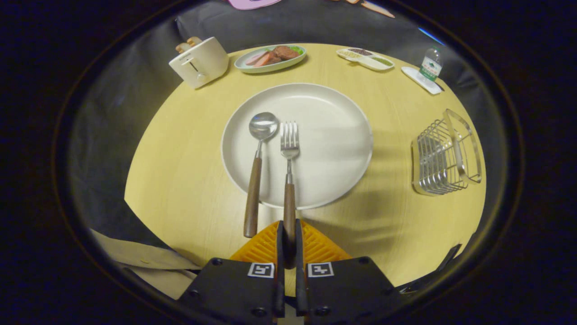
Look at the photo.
The distance between the camera and point 390,118 comes out to 20.7 centimetres.
The distance between the camera and the fork near 289,154 comes out to 19.3 centimetres.
The distance between the camera and the large white plate near 333,135 comes out to 20.3 centimetres.
The distance between the camera and the spoon near 260,149 comes out to 19.6 centimetres.
The distance between the camera and point 350,86 comes out to 24.2 centimetres.
The distance between the camera and point 319,132 comes out to 20.9 centimetres.
Point 194,255 appears at a camera distance of 18.8 centimetres.
